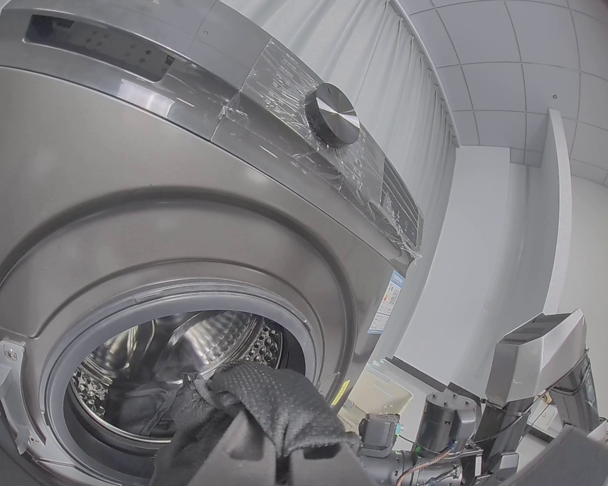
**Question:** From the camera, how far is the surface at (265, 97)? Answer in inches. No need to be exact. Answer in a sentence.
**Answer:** Seen from the camera, the surface at (265, 97) lies at a depth of 5 in.

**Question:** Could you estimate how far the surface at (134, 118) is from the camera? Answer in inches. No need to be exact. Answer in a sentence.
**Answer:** The distance between the lens and the surface at (134, 118) is 4 in.

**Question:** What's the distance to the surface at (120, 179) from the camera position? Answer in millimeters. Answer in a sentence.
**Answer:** The depth of the surface at (120, 179) is 94 mm.

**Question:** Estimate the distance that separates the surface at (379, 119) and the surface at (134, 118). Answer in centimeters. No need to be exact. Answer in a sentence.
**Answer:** Going straight from the surface at (379, 119) to the surface at (134, 118) covers 139 cm.

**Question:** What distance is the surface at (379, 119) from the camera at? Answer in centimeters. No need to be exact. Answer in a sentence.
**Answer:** The camera sees the surface at (379, 119) at a depth of 117 cm.

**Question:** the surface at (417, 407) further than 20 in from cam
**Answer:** Yes.

